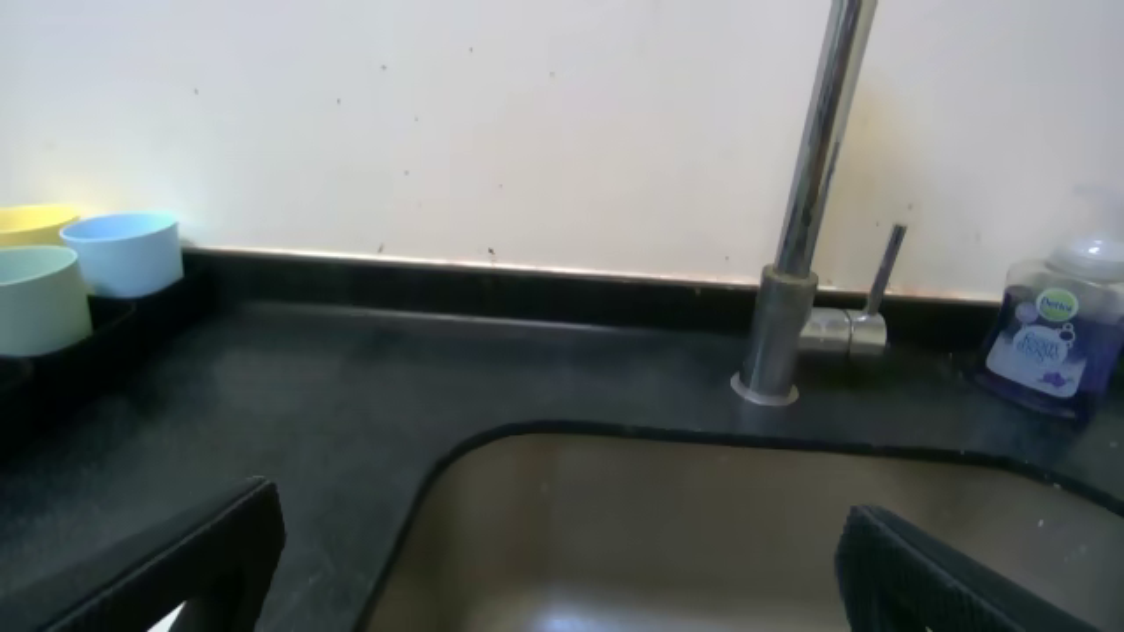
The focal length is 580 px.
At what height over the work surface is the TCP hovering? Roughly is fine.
The tool tip's height over the work surface is 168 mm.

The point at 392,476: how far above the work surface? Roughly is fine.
The point at 392,476 is 0 mm above the work surface.

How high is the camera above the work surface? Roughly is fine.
The lens's height over the work surface is 242 mm.

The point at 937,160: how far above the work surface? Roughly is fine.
Measured up from the work surface, the point at 937,160 is at 155 mm.

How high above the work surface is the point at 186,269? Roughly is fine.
The point at 186,269 is 36 mm above the work surface.

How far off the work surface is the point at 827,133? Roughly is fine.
Measured up from the work surface, the point at 827,133 is at 186 mm.

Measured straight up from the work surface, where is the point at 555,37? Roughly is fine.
The point at 555,37 is 231 mm above the work surface.

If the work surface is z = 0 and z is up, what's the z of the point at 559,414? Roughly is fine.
The point at 559,414 is 0 mm above the work surface.

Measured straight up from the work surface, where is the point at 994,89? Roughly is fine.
Measured up from the work surface, the point at 994,89 is at 209 mm.

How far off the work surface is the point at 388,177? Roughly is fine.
Measured up from the work surface, the point at 388,177 is at 119 mm.

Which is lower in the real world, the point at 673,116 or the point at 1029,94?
Of the point at 673,116 and the point at 1029,94, the point at 673,116 is lower.

